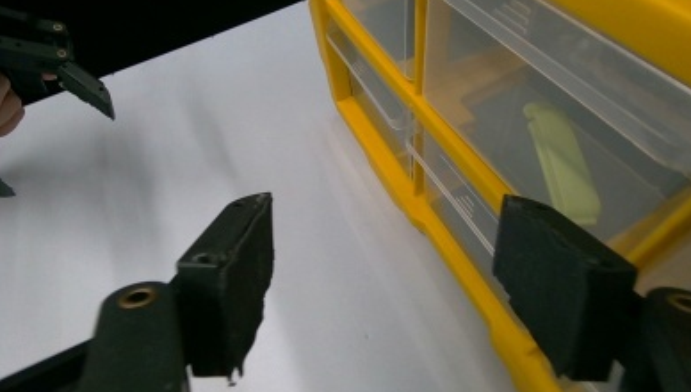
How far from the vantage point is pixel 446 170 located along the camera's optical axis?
202 millimetres

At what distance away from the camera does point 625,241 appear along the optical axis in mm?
102

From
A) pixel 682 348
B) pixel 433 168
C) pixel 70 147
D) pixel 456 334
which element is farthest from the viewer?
pixel 70 147

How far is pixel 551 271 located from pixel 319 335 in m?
0.210

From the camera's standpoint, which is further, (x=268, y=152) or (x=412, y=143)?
(x=268, y=152)

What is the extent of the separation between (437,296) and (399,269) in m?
0.032

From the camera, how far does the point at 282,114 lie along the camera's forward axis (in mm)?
391

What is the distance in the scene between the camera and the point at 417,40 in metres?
0.181

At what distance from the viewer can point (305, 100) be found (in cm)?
39.8

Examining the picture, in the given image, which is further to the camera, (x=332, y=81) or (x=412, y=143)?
(x=332, y=81)

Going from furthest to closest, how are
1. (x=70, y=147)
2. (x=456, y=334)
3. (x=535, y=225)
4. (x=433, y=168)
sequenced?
(x=70, y=147), (x=456, y=334), (x=433, y=168), (x=535, y=225)

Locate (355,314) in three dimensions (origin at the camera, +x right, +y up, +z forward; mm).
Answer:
(7, -82, 269)

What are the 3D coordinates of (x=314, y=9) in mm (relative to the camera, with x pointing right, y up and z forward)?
(-23, 136, 281)

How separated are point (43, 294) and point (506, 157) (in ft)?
1.175

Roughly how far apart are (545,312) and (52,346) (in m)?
0.342

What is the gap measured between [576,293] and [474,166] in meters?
0.112

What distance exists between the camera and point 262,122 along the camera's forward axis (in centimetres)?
38.9

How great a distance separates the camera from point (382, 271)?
28.3 centimetres

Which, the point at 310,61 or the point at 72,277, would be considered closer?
the point at 72,277

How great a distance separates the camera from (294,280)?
0.948ft

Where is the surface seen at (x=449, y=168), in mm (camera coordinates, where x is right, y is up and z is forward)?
(54, 14, 199)

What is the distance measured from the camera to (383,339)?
0.256 meters

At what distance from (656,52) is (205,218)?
12.47 inches
